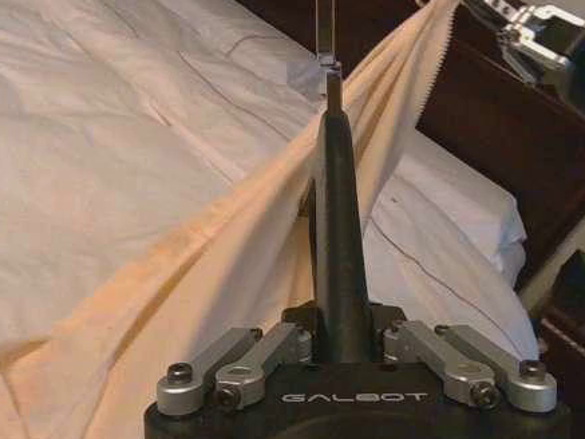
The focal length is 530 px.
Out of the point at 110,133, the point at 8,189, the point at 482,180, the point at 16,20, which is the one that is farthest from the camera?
the point at 482,180

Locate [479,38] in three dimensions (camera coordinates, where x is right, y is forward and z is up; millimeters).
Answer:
(638, 1749, 619)

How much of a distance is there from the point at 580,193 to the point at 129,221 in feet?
4.927

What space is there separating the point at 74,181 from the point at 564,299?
130.5 cm

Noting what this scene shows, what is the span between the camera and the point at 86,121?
3.106 ft

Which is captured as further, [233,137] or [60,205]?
[233,137]

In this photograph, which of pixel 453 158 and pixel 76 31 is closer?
pixel 76 31

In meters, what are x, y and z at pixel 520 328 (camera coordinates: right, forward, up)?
(0.463, 1.066, -0.222)

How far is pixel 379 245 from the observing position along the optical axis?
3.435 feet

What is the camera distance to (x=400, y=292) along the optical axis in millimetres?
955

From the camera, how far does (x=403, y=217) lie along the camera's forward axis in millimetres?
1151

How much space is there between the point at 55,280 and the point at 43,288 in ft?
0.066

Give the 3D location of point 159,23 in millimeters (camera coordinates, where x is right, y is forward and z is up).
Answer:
(-382, 1509, 566)

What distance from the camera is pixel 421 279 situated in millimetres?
1008

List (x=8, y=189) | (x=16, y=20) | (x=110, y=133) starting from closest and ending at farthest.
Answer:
(x=8, y=189) < (x=110, y=133) < (x=16, y=20)

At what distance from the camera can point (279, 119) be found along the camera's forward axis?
1.243 m

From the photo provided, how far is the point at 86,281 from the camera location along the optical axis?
2.161ft

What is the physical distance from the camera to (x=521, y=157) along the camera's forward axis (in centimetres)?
176.9

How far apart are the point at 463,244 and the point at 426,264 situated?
192mm

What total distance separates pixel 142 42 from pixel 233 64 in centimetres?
25.0

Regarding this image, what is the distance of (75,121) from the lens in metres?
0.930

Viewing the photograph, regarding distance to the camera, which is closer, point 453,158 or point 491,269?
point 491,269

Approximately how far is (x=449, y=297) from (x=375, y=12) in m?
1.305
